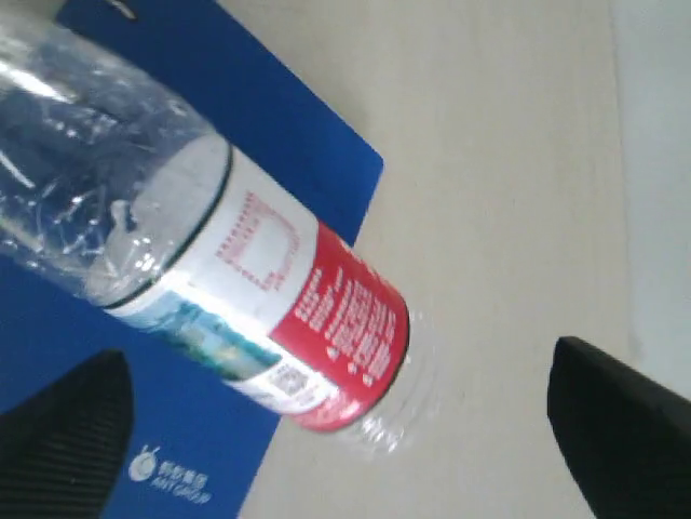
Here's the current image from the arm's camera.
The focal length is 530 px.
how much do i slide the jaws over and up or down so they're lined up on the bottle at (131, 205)
Tell me briefly.

About 5.1 cm left and 3.4 cm up.

Relative to the gripper, how far over to the left or right is the blue binder? Tell me briefly.

My estimate is 2.2 cm left.

How far must I push the gripper forward so the fingertips line up with the bottle? Tell me briefly.

The bottle: 2.3 cm.

